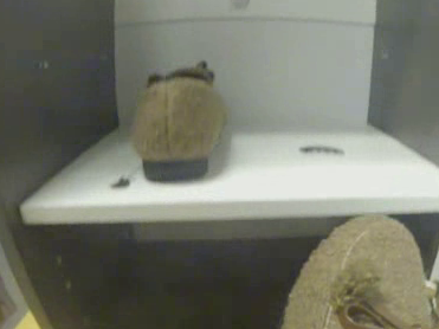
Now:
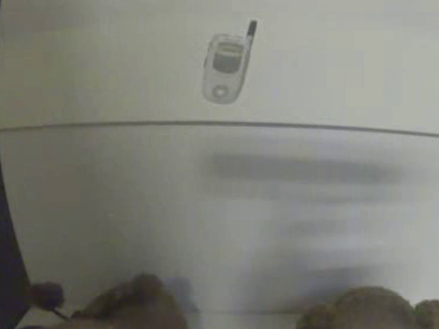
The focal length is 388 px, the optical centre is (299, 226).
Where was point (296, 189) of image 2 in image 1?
[277, 52]
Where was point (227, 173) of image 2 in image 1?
[242, 45]
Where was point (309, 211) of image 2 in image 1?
[284, 63]
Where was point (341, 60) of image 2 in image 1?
out of view
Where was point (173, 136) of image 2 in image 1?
[214, 28]
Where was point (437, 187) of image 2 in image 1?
[353, 51]
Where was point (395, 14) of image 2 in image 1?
out of view
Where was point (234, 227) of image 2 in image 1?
[245, 73]
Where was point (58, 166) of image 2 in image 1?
[147, 45]
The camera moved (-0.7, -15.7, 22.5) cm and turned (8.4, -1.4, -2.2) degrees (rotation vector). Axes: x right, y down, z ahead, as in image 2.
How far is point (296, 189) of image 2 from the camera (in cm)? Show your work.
Same point in image 1: (277, 52)
Lens distortion: too large to triangulate
Depth ~ 25.3 cm
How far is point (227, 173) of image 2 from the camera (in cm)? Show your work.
Same point in image 1: (242, 45)
Lens distortion: too large to triangulate
Depth ~ 24.4 cm
